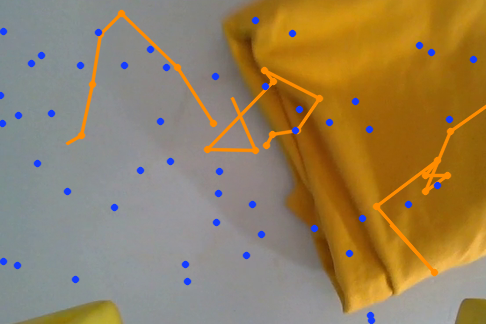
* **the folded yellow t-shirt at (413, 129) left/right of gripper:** right
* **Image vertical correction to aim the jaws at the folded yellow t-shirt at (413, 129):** up
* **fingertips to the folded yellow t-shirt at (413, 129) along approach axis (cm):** 14.9
